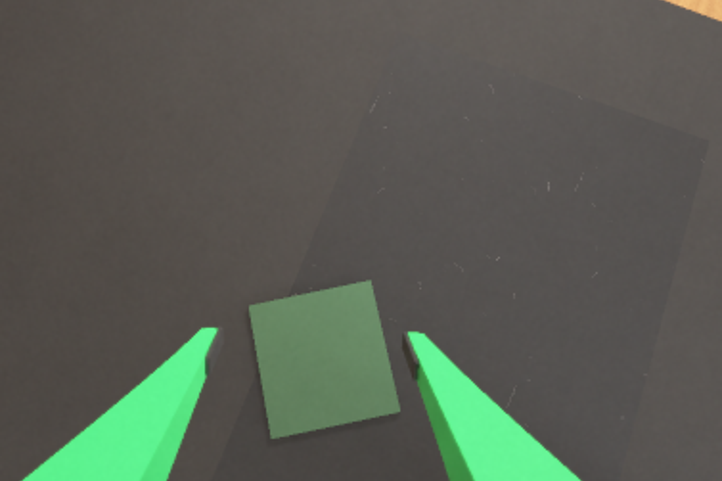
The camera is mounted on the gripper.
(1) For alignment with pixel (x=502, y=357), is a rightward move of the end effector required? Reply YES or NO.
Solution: YES
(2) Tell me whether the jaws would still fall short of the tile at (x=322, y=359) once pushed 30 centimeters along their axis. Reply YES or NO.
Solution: NO
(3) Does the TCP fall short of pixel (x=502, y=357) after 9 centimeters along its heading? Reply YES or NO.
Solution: YES
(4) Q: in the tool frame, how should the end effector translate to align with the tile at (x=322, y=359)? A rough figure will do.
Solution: Right 1 centimeter and down 12 centimeters
